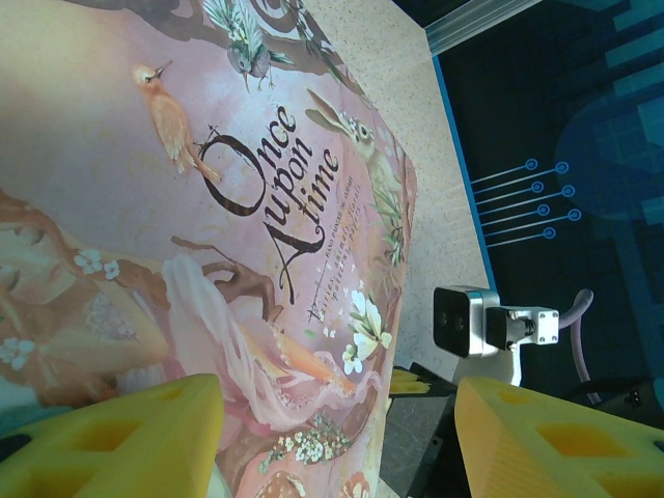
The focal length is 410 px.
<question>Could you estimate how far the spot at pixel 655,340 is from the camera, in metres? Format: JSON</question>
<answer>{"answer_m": 0.558}</answer>
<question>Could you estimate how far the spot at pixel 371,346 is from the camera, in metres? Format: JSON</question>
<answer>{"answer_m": 0.169}</answer>
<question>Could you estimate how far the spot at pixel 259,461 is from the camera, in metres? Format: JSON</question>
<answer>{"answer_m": 0.112}</answer>
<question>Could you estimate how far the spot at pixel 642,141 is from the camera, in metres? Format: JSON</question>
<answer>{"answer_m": 0.548}</answer>
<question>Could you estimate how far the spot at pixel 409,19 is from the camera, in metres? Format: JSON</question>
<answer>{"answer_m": 0.593}</answer>
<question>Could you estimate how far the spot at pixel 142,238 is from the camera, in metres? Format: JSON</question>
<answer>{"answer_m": 0.095}</answer>
